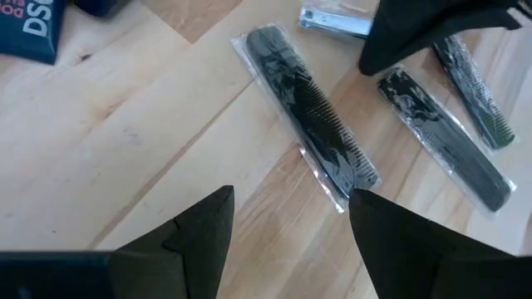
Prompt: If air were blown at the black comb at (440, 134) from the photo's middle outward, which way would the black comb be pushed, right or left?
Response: Right.

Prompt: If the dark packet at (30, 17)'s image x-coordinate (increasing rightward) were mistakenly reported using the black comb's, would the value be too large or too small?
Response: Too large.

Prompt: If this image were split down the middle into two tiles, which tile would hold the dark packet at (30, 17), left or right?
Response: Left.

